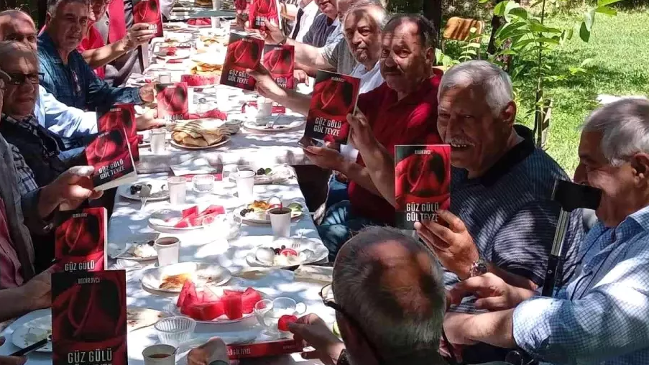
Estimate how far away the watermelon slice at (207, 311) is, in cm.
280.9
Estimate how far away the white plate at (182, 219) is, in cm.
368.8
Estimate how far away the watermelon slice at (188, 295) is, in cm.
290.8
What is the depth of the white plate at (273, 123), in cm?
530.1
